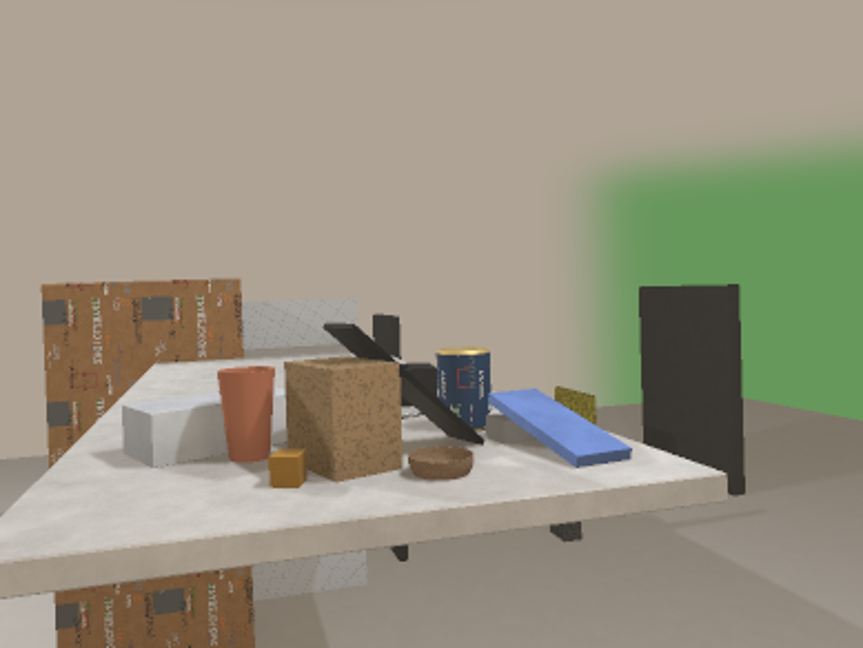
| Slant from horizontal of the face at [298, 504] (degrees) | 0 |
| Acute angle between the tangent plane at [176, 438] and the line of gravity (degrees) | 0 |
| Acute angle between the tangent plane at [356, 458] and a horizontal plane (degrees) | 90 |
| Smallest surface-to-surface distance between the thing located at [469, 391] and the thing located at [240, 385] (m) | 0.232 |
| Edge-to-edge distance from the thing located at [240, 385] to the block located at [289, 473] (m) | 0.084 |
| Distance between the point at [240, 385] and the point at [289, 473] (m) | 0.144 |
